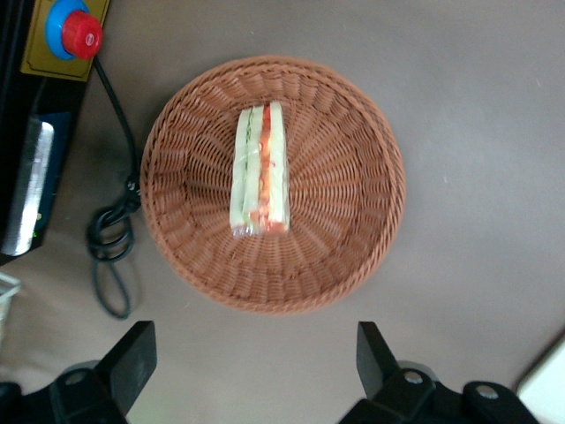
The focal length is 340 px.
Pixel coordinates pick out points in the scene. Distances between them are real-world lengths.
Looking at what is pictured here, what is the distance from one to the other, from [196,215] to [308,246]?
0.484 feet

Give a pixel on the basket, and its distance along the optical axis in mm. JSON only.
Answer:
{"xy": [353, 222], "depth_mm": 426}

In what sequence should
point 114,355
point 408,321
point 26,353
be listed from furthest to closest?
point 26,353 → point 408,321 → point 114,355

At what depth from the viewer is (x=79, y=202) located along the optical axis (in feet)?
1.48

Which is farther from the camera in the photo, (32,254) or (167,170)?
(32,254)

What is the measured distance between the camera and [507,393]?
0.09 meters

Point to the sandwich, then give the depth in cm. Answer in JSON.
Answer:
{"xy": [261, 172], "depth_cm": 32.8}

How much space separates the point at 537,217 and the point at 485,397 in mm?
423

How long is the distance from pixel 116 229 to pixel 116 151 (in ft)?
0.34

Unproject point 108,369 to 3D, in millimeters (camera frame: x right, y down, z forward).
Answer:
(-58, 50, 112)

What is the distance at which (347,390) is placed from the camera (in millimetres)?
515

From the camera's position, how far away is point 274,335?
0.49 metres

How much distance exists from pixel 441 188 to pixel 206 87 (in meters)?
0.30

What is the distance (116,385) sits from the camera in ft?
0.37

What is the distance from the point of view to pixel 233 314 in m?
0.49

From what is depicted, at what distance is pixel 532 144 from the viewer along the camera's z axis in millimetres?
398

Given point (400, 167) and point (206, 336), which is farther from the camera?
point (206, 336)

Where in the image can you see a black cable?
(110, 248)

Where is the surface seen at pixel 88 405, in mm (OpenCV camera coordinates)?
(-52, 50, 89)

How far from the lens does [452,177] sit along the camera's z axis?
1.359ft
